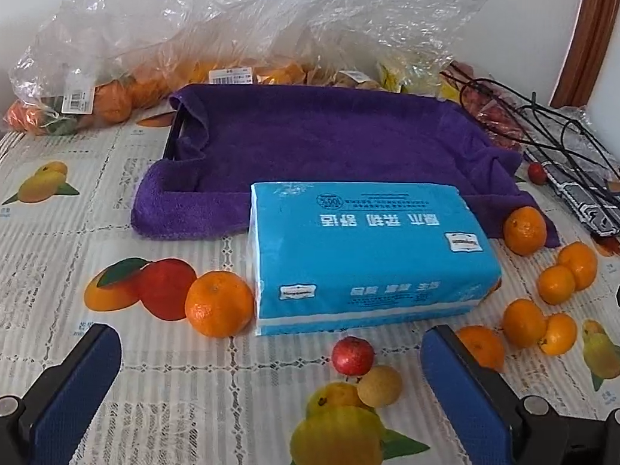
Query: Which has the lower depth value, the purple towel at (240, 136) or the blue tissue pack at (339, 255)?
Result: The blue tissue pack.
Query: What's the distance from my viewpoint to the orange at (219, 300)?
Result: 20.8 centimeters.
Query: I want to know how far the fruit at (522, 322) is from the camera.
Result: 20.5 centimeters.
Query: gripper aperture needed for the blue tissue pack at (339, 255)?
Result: 9.2 centimeters.
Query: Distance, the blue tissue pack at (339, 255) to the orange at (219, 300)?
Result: 7.3 centimeters.
